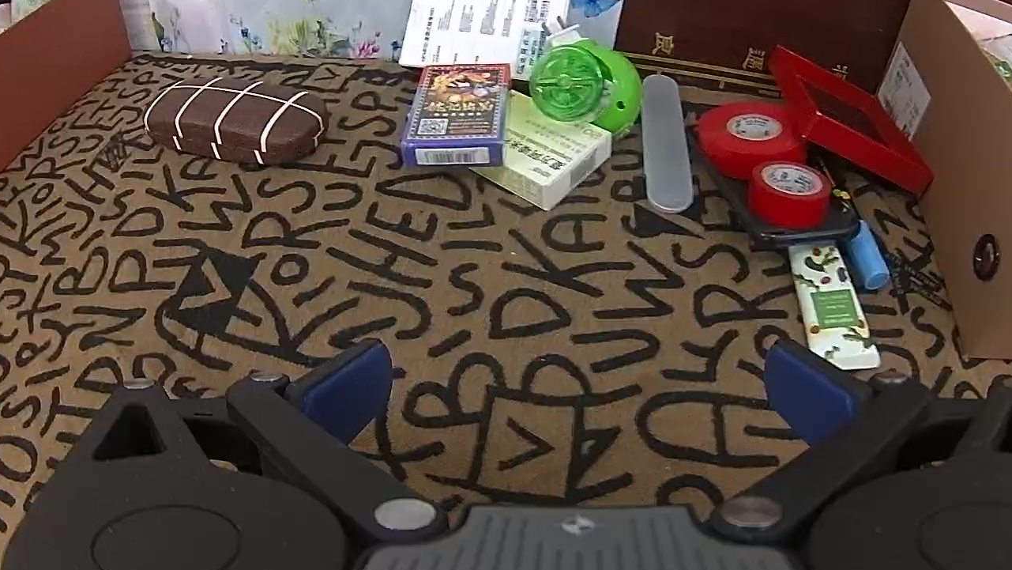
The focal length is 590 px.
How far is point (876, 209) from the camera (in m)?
0.342
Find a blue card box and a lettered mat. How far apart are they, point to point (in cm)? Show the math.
Blue card box: at (457, 126), depth ≈ 33.0 cm
Lettered mat: at (507, 282), depth ≈ 29.2 cm
Gap across the image ≈ 9.0 cm
Depth gap = 33.0 − 29.2 = 3.8 cm
Straight-line distance = √(gap across the image² + depth gap²) = √(9.0² + 3.8²) = 9.8 cm
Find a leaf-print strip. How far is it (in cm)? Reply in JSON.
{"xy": [831, 306], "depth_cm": 28.2}
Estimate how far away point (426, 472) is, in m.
0.209
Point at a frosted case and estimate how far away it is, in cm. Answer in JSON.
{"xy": [667, 156], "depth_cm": 36.5}
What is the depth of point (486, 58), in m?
0.403
